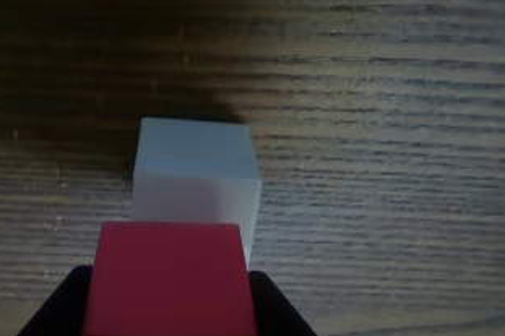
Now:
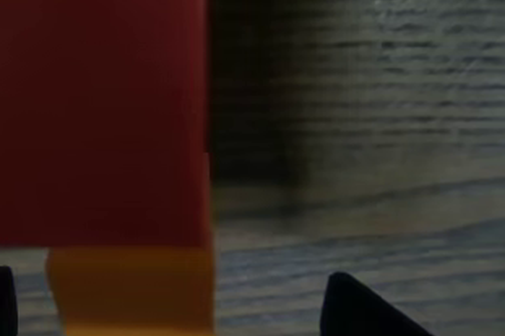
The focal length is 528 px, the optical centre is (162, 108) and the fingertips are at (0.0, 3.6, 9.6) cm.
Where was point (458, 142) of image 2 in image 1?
[395, 302]
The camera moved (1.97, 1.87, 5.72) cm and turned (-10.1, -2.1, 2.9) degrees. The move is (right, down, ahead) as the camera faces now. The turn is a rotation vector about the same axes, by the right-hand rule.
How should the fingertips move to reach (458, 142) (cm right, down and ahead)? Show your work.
In image 1: (395, 302)
Lens distortion: small
With the camera's turn undone = (395, 302) rotated by (10.1, 2.1, -2.9) degrees = (414, 192)
Shift in y = 192 - 142 = 50 px
Pixels from centre = 192 - 108 = 84 px
Depth = (focal length * move down - pixels from centre * move ahead) / shift = (528 * 1.87 - 84 * 5.72) / 50 = (987.36 - 480.48) / 50 = 506.88 / 50 = 10.1 cm
Right of the camera = (x - centre x) * depth / focal length = (458 - 162) * 10.1 / 528 = 5.7 cm
Down from the camera = (y - centre y) * depth / focal length = (142 - 108) * 10.1 / 528 = 0.7 cm
Offset = (right, down, depth) - fingertips = (5.7, 0.7, 10.1) - (0.0, 3.6, 9.6) = (5.7, -2.9, 0.5) cm
Between the fingers? no
